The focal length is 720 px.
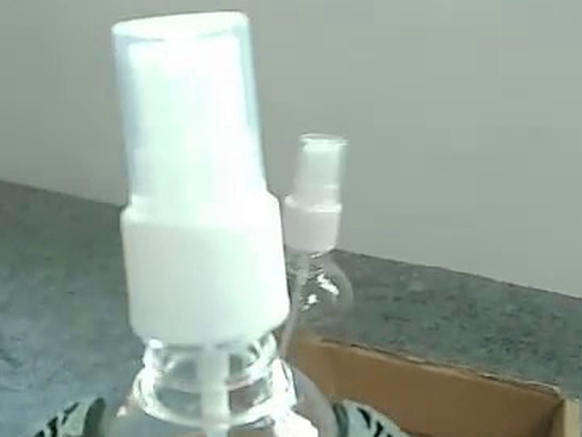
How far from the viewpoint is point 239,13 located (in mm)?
469

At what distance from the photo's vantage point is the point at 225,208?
3.55 inches

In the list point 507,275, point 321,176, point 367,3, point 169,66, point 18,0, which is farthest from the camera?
point 18,0

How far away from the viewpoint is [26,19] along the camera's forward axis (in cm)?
52.9

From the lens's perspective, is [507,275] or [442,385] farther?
[507,275]

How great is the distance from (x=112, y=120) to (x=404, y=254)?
0.235 meters

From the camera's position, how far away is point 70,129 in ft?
1.819

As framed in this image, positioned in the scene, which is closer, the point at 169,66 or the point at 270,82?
the point at 169,66

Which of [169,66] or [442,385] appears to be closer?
[169,66]

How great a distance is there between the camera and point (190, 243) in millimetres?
90

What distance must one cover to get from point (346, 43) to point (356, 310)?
16.2cm

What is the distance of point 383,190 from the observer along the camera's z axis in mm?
481

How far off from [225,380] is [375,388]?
252 mm

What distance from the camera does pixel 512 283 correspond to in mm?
472

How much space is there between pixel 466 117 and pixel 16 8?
329 mm

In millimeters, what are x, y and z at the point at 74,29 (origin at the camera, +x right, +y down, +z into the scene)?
(-155, -134, 517)

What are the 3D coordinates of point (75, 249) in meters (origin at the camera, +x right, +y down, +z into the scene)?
(-0.151, 0.021, 0.496)

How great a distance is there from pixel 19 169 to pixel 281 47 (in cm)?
25.9

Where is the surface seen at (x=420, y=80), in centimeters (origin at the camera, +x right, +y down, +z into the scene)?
(7.6, -8.2, 44.5)

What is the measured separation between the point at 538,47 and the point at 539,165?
6.8cm

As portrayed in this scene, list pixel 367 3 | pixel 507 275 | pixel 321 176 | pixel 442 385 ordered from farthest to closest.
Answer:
pixel 507 275
pixel 367 3
pixel 442 385
pixel 321 176

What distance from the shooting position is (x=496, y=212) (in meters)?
0.460

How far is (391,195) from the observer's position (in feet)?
1.574
